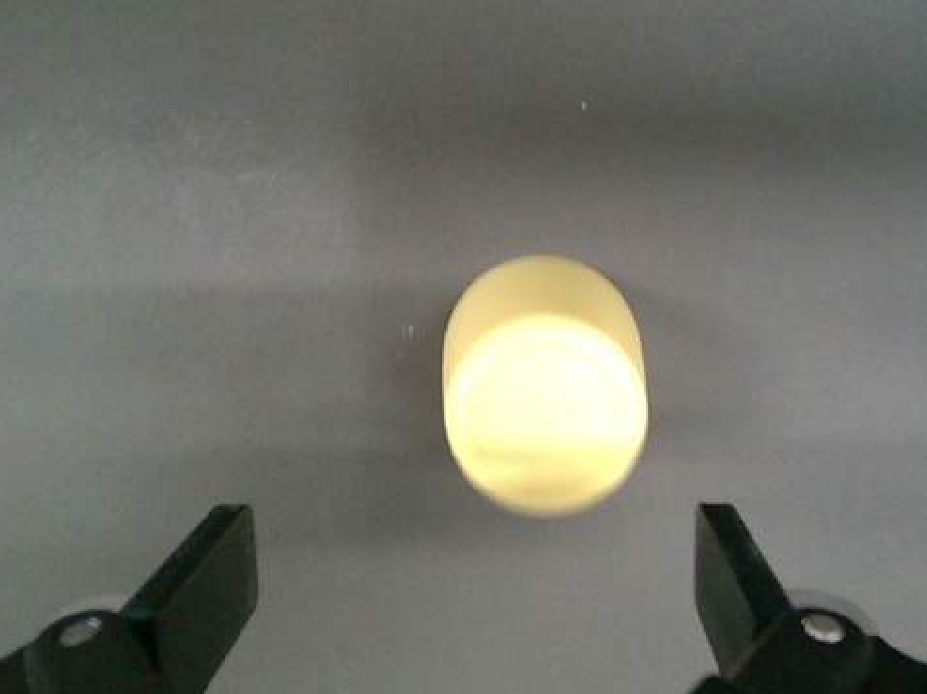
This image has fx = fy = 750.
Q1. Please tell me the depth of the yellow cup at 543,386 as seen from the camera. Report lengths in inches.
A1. The depth is 8.0in.

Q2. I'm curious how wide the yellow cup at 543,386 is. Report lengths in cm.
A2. Approximately 5.8cm.

